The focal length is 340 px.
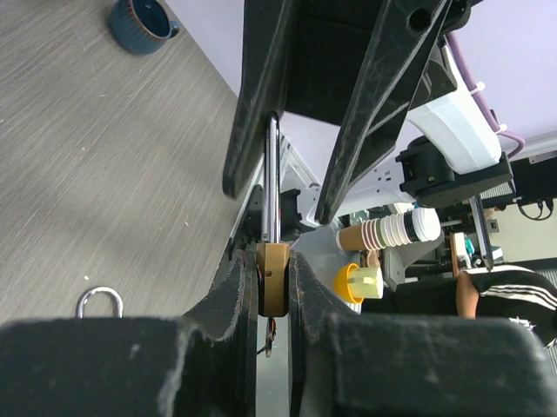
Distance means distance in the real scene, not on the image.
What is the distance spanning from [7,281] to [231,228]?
0.371m

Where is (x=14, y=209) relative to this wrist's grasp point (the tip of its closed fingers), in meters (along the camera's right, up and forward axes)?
(-0.295, 0.019, 0.230)

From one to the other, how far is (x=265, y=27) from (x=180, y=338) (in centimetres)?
12.2

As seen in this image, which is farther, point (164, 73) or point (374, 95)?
point (164, 73)

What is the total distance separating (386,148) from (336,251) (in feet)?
2.909

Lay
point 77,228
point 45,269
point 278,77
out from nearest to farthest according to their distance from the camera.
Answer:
point 278,77
point 45,269
point 77,228

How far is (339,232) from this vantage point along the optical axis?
1056 millimetres

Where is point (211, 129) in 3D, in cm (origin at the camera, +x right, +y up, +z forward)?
(-13.7, 16.5, 69.1)

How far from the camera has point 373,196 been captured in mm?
519

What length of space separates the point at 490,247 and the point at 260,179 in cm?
65.7

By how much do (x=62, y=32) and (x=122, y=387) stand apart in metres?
0.589

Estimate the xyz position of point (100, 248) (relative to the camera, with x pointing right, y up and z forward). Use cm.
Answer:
(-23.8, -5.0, 45.1)

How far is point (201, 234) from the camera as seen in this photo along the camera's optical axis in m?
0.604

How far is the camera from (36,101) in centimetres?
42.3

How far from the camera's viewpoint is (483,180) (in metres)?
0.408

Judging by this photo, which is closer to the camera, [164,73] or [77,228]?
[77,228]

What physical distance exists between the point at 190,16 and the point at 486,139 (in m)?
0.609

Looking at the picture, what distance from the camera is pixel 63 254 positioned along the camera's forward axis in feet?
1.354

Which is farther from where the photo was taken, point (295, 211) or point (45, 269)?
point (295, 211)

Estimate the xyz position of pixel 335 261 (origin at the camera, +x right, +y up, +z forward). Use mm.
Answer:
(165, -152, 1008)

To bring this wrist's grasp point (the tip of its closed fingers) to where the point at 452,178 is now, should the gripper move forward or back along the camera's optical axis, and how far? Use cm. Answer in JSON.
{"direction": "forward", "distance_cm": 28.6}

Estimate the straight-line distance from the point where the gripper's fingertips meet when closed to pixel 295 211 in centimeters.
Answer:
48.2

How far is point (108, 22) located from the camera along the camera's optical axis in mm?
538

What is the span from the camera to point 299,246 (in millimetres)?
867

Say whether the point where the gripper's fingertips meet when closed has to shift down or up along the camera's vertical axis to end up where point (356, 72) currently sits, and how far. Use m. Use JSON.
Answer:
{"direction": "up", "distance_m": 0.082}

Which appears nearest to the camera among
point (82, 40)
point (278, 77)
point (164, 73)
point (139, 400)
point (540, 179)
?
point (139, 400)

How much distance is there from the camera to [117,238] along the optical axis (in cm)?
47.4
